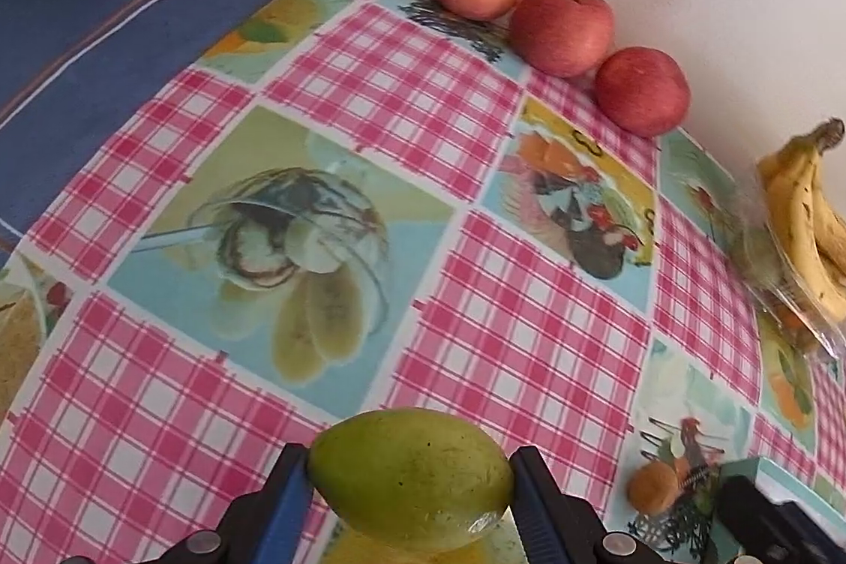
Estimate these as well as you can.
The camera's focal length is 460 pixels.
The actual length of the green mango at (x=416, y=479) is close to 0.050 m.
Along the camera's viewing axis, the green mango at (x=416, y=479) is 0.100 m out.
